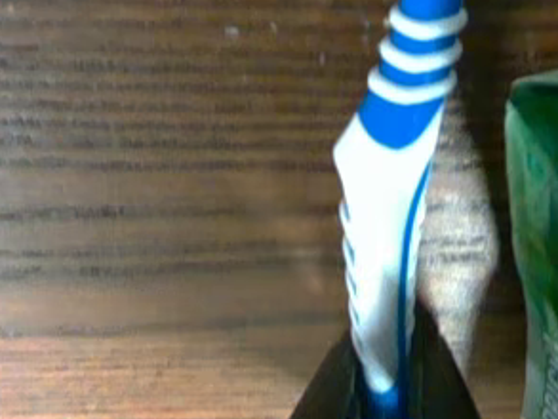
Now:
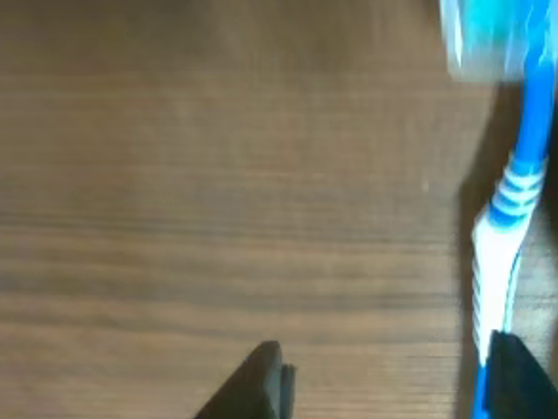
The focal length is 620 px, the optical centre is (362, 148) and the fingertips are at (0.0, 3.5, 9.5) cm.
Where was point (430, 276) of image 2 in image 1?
[252, 210]
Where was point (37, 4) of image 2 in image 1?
out of view
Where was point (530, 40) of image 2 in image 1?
out of view
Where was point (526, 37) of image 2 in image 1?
out of view
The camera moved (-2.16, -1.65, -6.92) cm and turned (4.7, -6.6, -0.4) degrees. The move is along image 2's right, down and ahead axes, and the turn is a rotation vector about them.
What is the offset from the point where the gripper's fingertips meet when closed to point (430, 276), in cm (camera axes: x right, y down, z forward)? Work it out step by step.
Match in image 1: (252, 210)
Lens distortion: small
With the camera's turn undone = (252, 210) rotated by (-4.7, 6.6, 0.4) degrees = (323, 260)
Parallax in x = 323 − 430 = -107 px
Pixels from centre = 323 − 362 = -39 px
Depth = (focal length × move right − pixels from centre × move ahead) ÷ parallax = (620 × (-2.16) − (-39) × (-6.92)) ÷ (-107) = (-1339.2 − 269.88) ÷ (-107) = -1609.08 ÷ (-107) = 15.0 cm
Right of the camera = (x − centre x) × depth ÷ focal length = (430 − 362) × 15.0 ÷ 620 = 1.6 cm
Down from the camera = (y − centre y) × depth ÷ focal length = (276 − 148) × 15.0 ÷ 620 = 3.1 cm
Offset = (right, down, depth) − fingertips = (1.6, 3.1, 15.0) − (0.0, 3.5, 9.5) = (1.6, -0.4, 5.5) cm
If I closed now, would that point be between the fingertips? no
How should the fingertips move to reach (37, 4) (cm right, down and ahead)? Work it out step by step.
Match in image 1: out of view, so can't triangulate
Depth by eye ≈ 13.4 cm
Right of the camera = (x − centre x) × depth ÷ focal length = (37 − 362) × 13.4 ÷ 620 = -7.0 cm
Down from the camera = (y − centre y) × depth ÷ focal length = (4 − 148) × 13.4 ÷ 620 = -3.1 cm
Offset = (right, down, depth) − fingertips = (-7.0, -3.1, 13.4) − (0.0, 3.5, 9.5) = (-7.0, -6.6, 3.9) cm
If I closed now, would that point be between the fingertips? no
